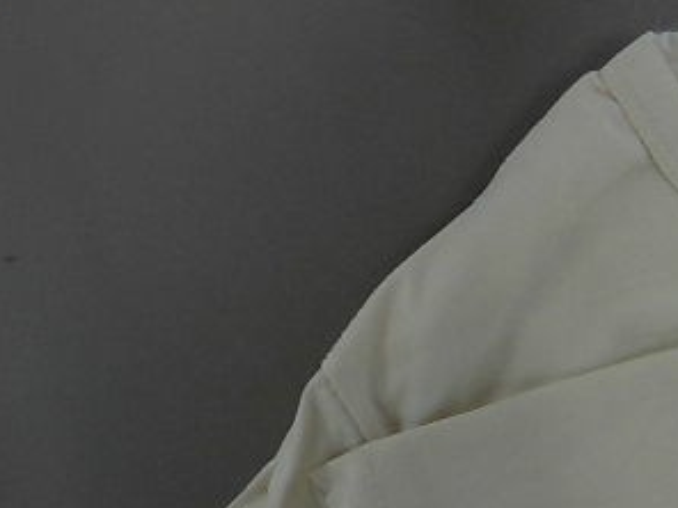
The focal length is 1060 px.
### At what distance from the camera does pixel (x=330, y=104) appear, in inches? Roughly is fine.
14 in

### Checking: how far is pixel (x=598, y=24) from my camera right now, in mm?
341 mm

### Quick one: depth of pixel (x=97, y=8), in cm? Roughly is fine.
40 cm

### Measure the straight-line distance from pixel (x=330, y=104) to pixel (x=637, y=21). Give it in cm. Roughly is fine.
10 cm

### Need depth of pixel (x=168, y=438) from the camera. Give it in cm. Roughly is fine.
35 cm

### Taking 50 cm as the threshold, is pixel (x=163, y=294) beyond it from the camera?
no

